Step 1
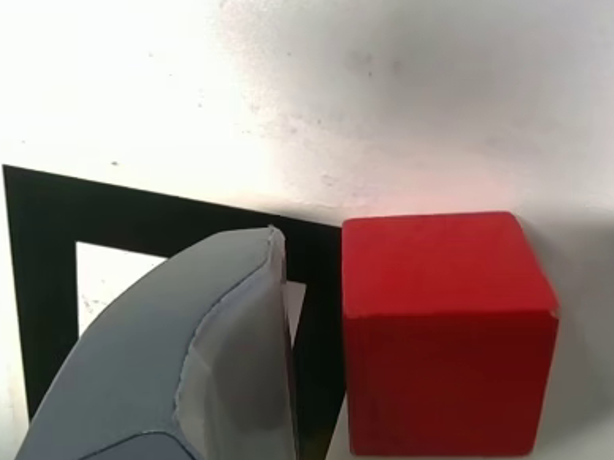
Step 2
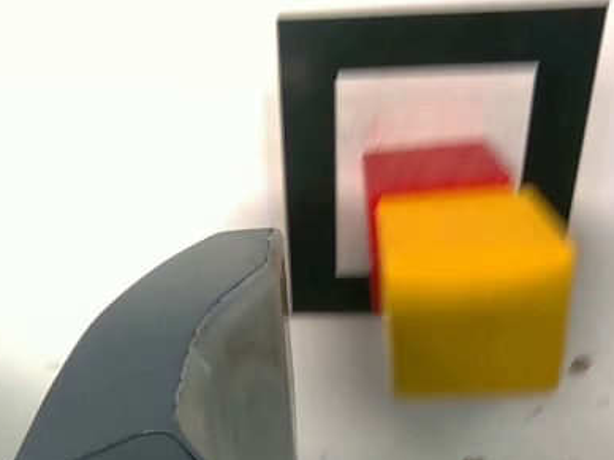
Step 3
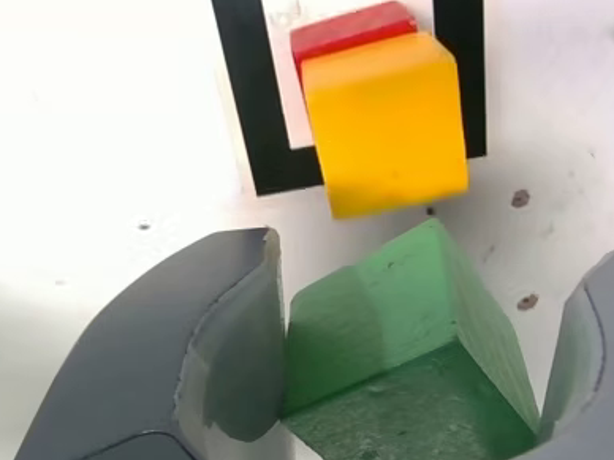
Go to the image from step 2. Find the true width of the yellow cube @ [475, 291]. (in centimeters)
~4.1 centimetres
